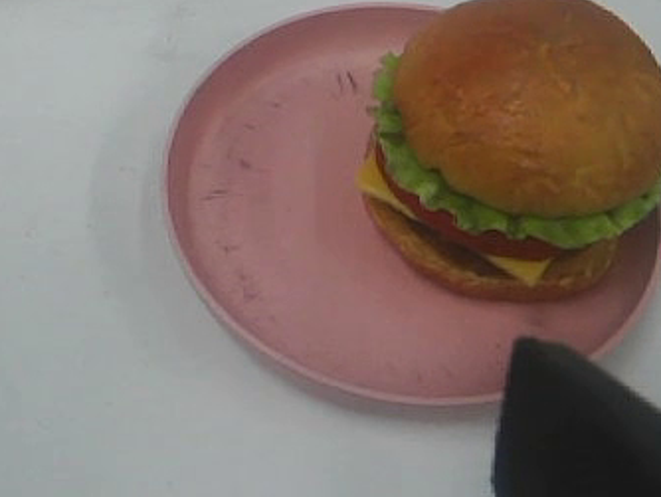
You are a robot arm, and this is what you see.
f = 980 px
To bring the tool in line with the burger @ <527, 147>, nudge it right.
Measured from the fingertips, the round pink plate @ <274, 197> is 32.8 centimeters away.
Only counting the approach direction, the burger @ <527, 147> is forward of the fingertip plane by 23.0 centimeters.
